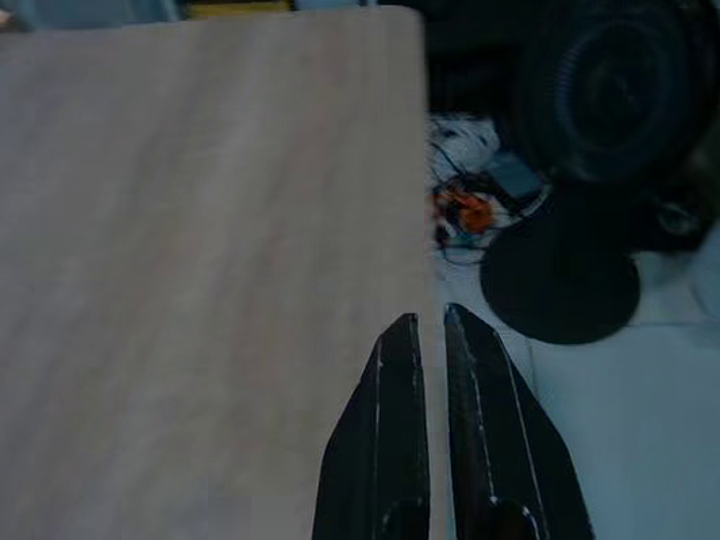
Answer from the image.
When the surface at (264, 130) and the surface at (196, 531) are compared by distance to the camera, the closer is the surface at (196, 531).
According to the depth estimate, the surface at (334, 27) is 15 inches from the camera.
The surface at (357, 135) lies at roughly 11 inches from the camera.
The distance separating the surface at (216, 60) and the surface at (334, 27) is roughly 3 inches.
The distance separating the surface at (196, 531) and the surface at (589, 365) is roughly 35 inches.
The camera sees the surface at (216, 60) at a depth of 14 inches.
